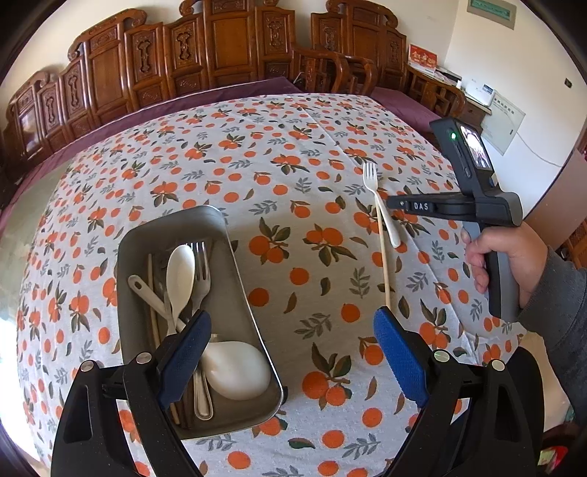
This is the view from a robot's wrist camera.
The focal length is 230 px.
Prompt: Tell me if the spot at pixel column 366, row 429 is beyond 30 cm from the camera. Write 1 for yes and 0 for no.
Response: 0

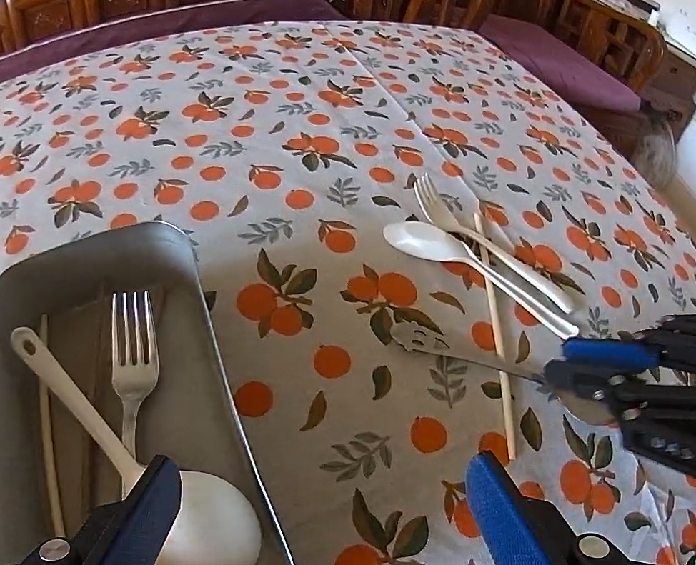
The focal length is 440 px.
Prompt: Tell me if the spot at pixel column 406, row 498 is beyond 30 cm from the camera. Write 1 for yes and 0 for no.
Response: 0

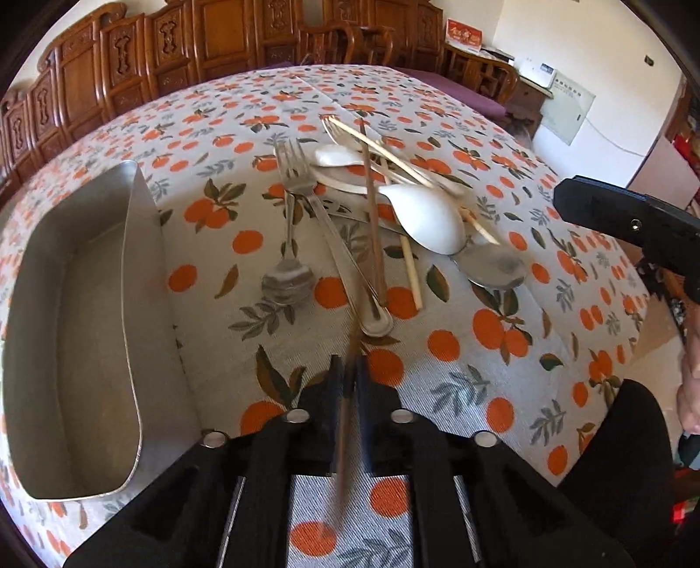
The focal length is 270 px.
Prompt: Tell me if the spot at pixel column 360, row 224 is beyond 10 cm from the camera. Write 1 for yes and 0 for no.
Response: 1

